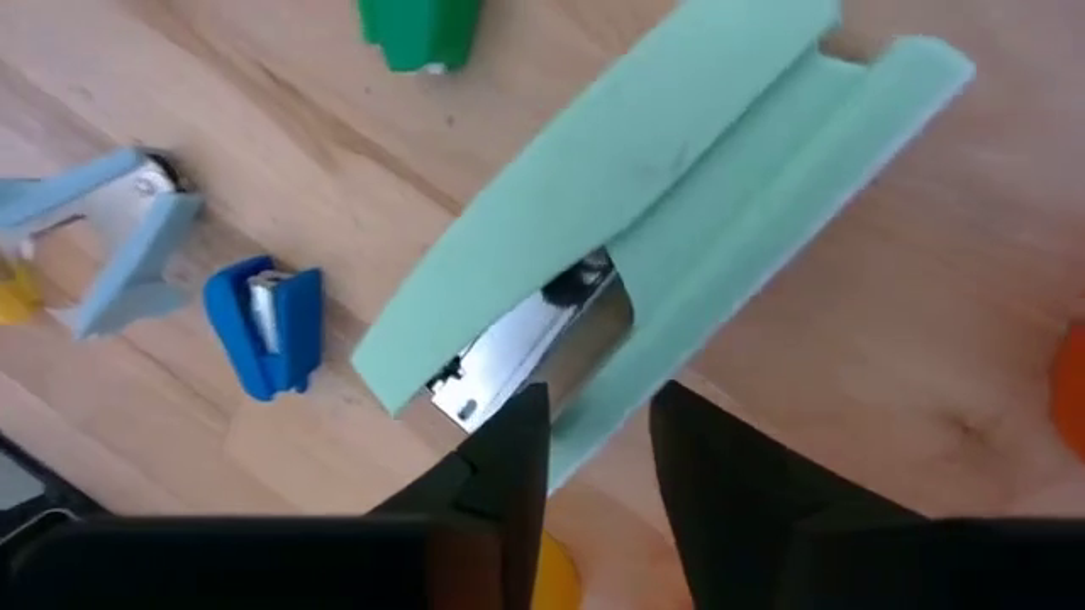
The real-world distance between the pale green stapler at (709,153) and the blue staple remover at (261,302) is approximately 12.2 centimeters.
The real-world length of the blue staple remover at (261,302) comes to approximately 4.3 centimeters.
Between the blue staple remover at (261,302) and the pale green stapler at (709,153), the more distant from the lens is the blue staple remover.
